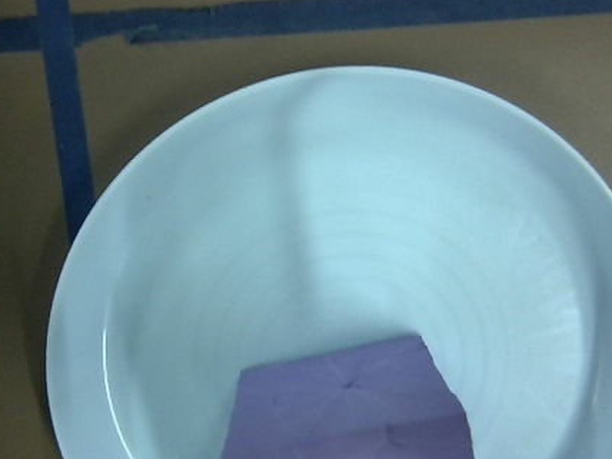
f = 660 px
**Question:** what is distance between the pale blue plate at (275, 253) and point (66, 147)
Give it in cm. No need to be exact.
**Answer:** 8 centimeters

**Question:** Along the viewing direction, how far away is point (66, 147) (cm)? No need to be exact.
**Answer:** 22 centimeters

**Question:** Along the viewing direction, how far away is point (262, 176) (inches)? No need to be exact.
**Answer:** 8 inches

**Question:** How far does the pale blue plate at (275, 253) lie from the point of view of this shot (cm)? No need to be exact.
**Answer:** 22 centimeters

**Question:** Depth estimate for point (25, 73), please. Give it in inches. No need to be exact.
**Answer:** 8 inches

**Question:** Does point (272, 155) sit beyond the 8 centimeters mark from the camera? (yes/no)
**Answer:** Yes

